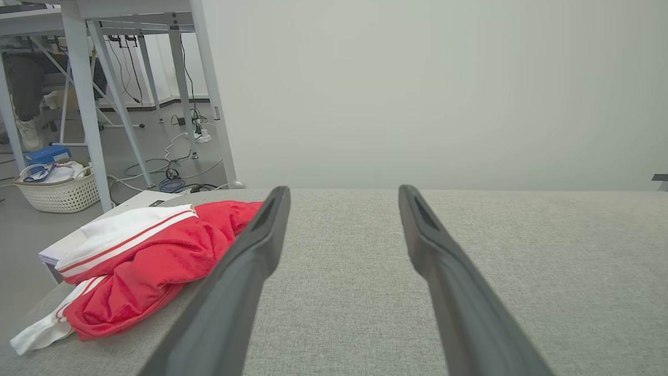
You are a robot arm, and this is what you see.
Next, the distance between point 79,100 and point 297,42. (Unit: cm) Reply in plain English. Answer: They're about 78.3 cm apart.
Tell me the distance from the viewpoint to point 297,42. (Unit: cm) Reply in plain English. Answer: Looks like 58.1 cm.
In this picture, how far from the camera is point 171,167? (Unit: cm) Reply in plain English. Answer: Estimated at 147.7 cm.
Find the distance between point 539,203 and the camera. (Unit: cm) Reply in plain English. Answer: About 42.9 cm.
